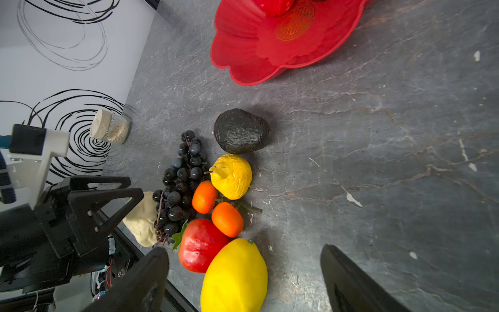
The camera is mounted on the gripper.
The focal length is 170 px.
A grasp on the avocado requires a jaw opening of about 2.8 inches.
From the look of it, the red flower-shaped fruit bowl is 11.5 inches from the camera.
